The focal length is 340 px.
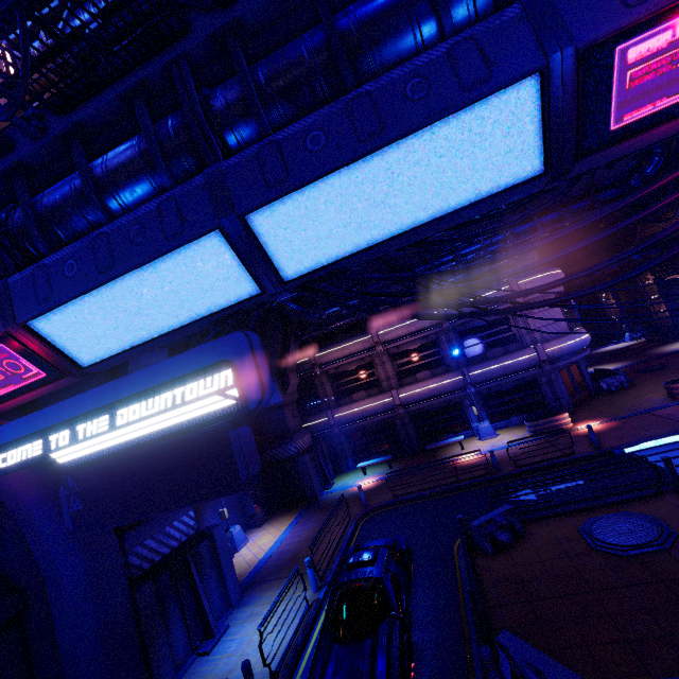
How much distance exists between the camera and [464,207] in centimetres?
547

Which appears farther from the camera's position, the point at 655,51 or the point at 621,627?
the point at 621,627

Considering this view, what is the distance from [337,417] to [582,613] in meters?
18.4

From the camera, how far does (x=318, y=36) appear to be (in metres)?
5.29

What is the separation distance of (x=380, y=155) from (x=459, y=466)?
17875 mm

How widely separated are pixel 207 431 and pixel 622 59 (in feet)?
22.8

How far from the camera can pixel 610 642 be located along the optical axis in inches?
259

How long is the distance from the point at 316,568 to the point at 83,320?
11839mm

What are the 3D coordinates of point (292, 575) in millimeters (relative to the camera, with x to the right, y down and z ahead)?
(-1457, 7284, 10477)

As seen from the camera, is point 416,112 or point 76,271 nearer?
point 416,112

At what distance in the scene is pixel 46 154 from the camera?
258 inches

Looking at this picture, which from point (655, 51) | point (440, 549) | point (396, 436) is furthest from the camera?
point (396, 436)

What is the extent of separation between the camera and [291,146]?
17.0ft

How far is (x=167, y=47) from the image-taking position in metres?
5.64

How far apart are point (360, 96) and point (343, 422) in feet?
73.5

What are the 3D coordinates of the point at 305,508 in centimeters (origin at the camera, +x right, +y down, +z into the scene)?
(-205, 1005, 2016)

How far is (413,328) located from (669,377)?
1683 cm

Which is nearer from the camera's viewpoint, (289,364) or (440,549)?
(440,549)

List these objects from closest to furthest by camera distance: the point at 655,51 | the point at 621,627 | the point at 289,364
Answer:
the point at 655,51
the point at 621,627
the point at 289,364

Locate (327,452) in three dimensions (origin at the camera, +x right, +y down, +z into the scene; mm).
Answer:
(-902, 8357, 25109)

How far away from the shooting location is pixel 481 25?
454 cm

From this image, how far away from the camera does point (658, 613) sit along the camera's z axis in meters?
6.82

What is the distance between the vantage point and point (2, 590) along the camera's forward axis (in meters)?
8.59
